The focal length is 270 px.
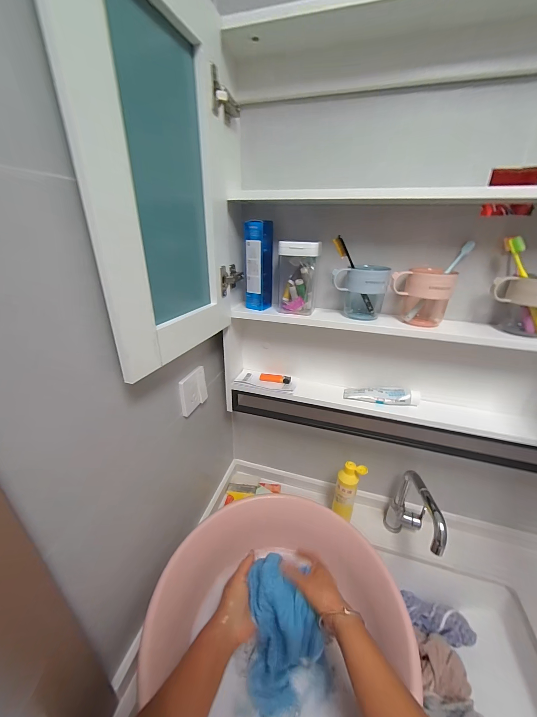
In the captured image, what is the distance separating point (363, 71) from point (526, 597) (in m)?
1.163

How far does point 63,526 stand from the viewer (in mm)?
341

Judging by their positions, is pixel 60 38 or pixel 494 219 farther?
pixel 494 219

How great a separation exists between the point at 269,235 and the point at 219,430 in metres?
0.538

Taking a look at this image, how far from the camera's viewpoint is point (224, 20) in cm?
41.6

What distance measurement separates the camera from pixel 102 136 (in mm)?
281

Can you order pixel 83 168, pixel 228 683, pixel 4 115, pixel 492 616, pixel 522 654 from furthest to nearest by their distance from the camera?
pixel 492 616 > pixel 522 654 > pixel 228 683 > pixel 83 168 > pixel 4 115

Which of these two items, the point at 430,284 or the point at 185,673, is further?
the point at 430,284

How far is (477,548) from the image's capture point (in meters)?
0.710

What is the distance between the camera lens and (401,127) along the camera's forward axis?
0.548 meters

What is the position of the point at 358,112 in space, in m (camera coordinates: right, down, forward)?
(0.182, -0.498, 0.548)

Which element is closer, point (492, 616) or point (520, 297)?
point (520, 297)

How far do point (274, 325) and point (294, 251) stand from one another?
206mm

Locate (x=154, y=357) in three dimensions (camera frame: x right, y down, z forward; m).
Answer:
(-0.172, -0.002, 0.410)

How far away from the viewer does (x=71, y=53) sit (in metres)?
0.245

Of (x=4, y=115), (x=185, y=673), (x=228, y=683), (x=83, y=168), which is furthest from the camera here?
(x=228, y=683)

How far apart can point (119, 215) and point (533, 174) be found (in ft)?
2.202

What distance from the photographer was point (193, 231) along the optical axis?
1.597ft

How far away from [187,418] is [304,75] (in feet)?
2.323

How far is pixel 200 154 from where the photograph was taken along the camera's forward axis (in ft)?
1.483

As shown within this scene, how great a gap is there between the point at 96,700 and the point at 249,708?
253 millimetres

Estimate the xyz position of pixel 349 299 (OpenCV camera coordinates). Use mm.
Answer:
(173, -126, 581)

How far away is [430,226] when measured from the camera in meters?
0.527
